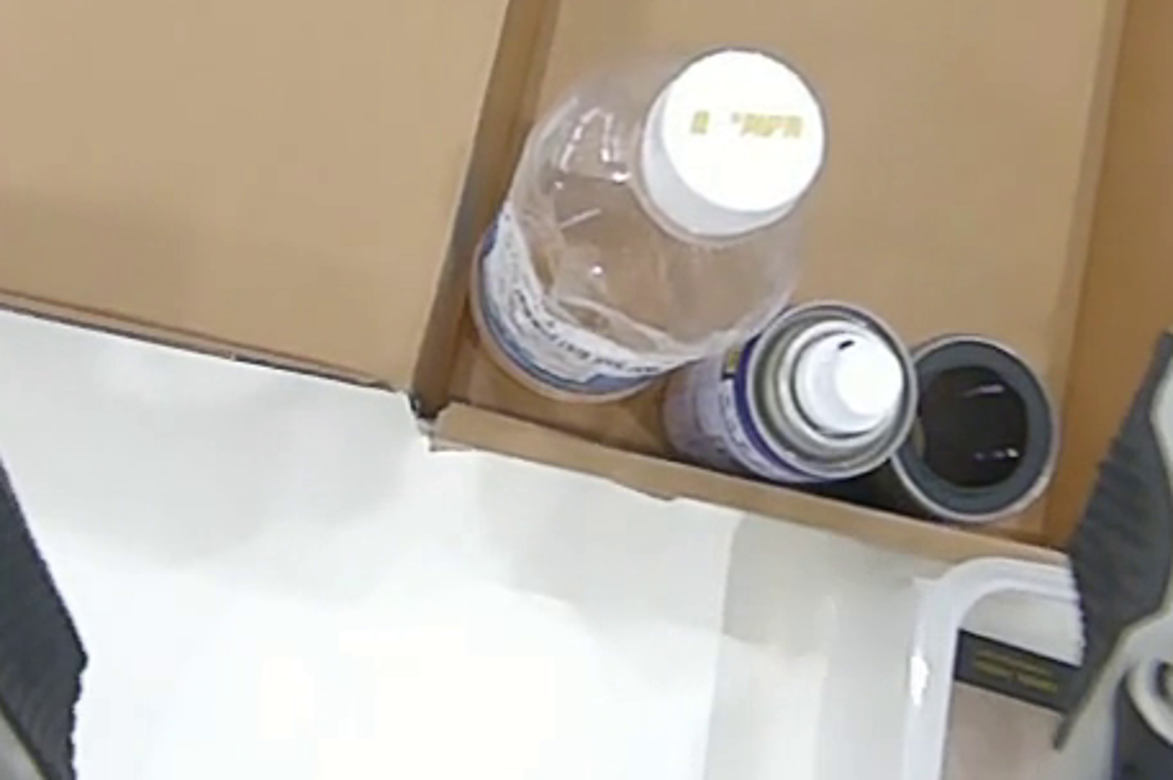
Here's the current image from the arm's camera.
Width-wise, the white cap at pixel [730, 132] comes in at 31 mm.
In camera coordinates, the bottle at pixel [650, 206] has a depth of 230 mm.
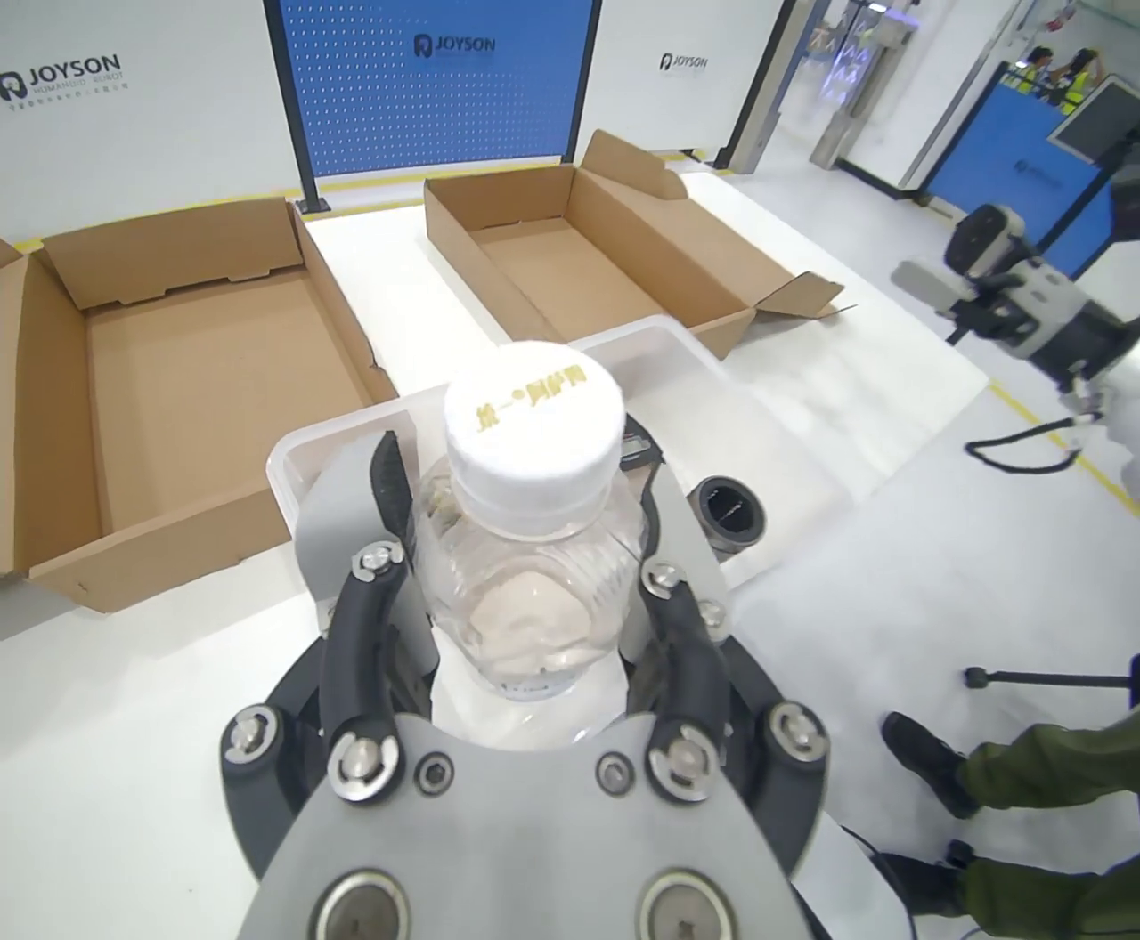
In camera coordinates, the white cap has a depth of 81 mm.
